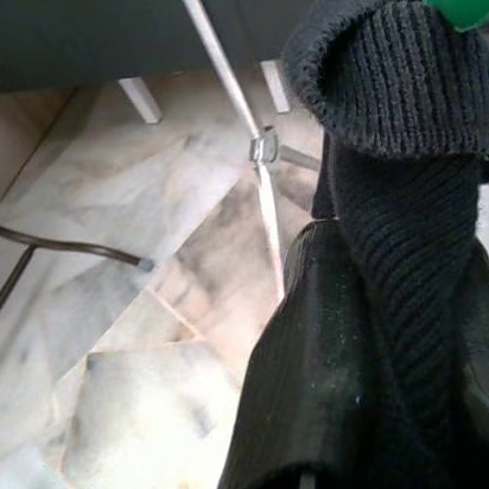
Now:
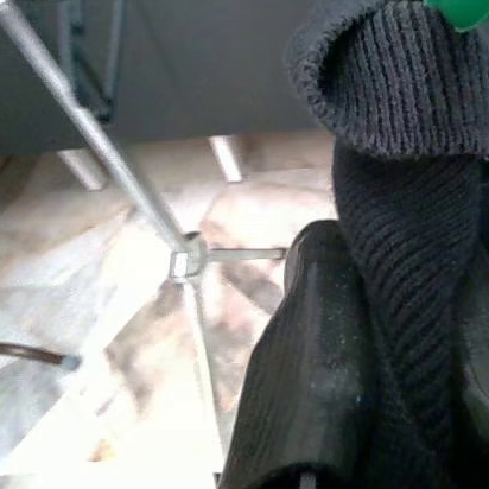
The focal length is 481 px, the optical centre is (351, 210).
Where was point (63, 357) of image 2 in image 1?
[140, 260]
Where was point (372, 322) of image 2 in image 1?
on the gripper
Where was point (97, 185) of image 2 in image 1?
[154, 119]
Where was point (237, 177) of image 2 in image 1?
[286, 108]
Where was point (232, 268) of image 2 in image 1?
[286, 186]
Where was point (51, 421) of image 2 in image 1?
[134, 312]
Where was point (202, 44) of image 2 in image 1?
out of view
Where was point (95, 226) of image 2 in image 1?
[155, 153]
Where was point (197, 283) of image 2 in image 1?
[272, 172]
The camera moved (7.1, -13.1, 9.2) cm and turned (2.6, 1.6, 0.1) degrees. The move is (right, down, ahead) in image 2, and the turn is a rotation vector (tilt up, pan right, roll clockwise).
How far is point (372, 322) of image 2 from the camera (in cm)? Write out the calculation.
Match in image 1: it moves with the camera, so can't triangulate
Depth ~ 6.2 cm
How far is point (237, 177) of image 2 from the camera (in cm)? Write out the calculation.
Match in image 1: (286, 108)
Lens distortion: small
With the camera's turn undone = (286, 108) rotated by (-2.6, -1.6, -0.1) degrees = (273, 130)
Disparity in y = 130 - 177 = -47 px
Pixels from centre = 130 - 210 = -80 px
Depth = (focal length * move down - pixels from centre * move ahead) / disparity = (481 * (-13.1) - (-80) * 9.2) / (-47) = (-6301.1 - (-736)) / (-47) = -5565.1 / (-47) = 118.4 cm
